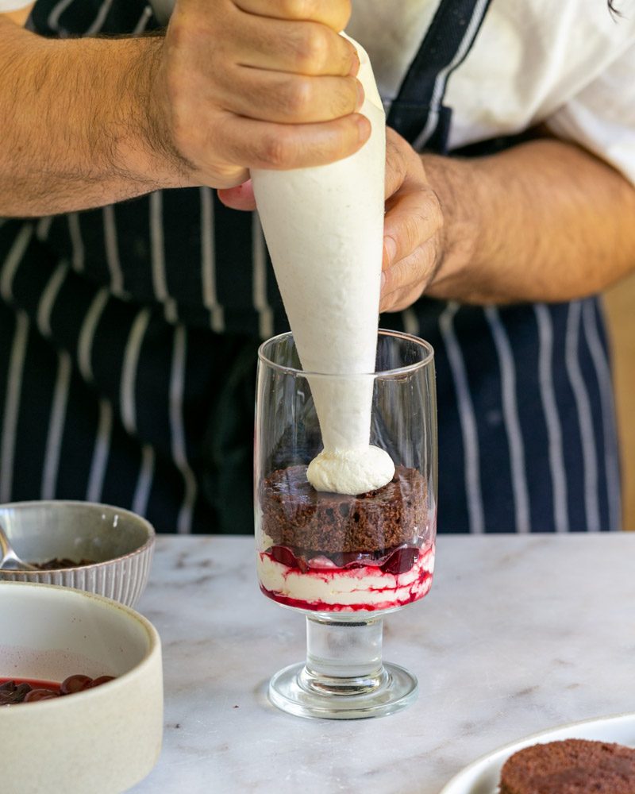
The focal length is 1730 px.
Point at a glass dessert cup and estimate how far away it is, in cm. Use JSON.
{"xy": [344, 530], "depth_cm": 72.3}
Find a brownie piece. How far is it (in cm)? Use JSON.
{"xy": [344, 513], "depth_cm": 72.2}
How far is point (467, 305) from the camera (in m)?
1.065
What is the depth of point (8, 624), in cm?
72.2
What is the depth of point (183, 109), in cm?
69.0
